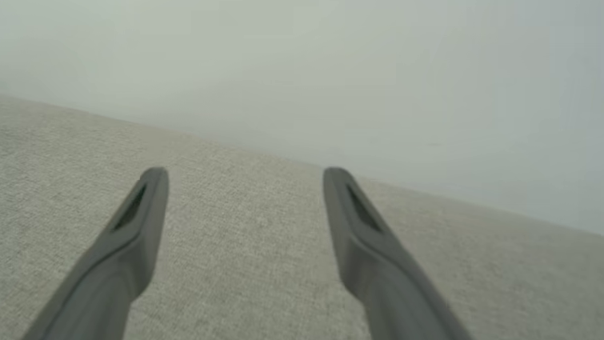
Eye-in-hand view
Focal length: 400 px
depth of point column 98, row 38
~51.9 cm.
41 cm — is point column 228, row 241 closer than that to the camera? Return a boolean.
True
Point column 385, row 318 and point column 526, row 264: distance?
~20.9 cm.
